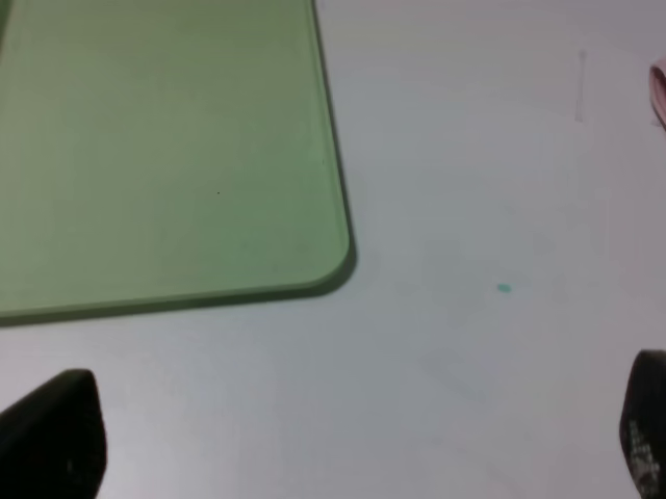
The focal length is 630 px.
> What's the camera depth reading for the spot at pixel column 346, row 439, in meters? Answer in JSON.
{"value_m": 0.352}
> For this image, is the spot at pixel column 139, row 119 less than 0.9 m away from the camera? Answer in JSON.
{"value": true}
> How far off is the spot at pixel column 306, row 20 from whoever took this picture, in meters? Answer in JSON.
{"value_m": 0.552}
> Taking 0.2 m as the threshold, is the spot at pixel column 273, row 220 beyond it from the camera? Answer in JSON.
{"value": true}
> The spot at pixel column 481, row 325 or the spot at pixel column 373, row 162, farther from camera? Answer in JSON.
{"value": "spot at pixel column 373, row 162"}
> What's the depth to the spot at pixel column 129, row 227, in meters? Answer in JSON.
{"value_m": 0.429}
